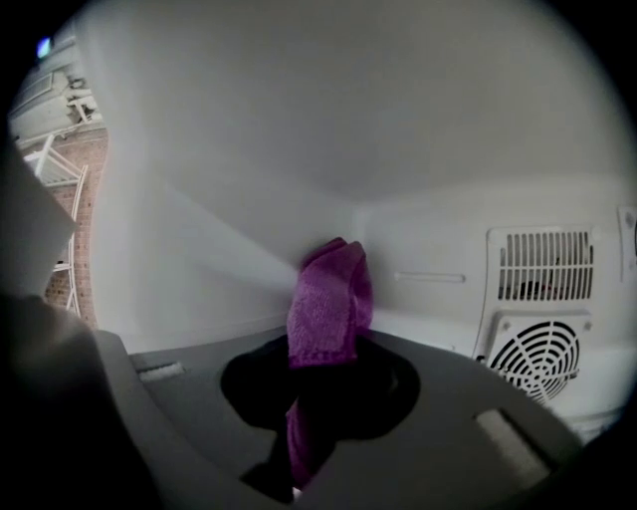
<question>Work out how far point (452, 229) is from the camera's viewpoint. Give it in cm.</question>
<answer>around 8.8 cm</answer>
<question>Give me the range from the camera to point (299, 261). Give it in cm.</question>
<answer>around 12.6 cm</answer>
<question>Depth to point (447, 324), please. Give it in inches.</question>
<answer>around 3.4 in</answer>
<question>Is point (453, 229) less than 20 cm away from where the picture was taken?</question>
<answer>yes</answer>
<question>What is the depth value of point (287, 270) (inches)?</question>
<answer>around 4.5 in</answer>
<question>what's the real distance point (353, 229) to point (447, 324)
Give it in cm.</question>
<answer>around 11.9 cm</answer>
